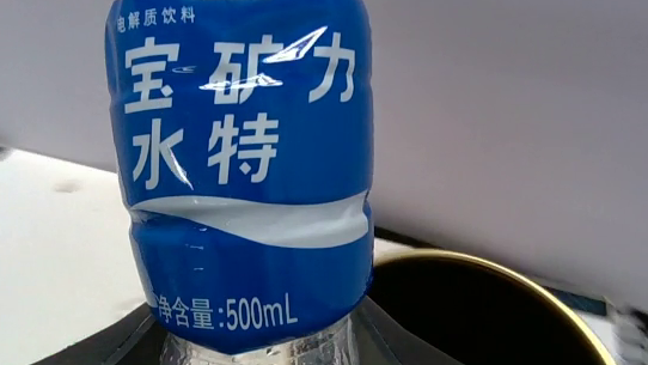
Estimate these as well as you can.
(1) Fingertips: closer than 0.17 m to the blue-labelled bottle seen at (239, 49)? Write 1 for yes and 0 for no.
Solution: 1
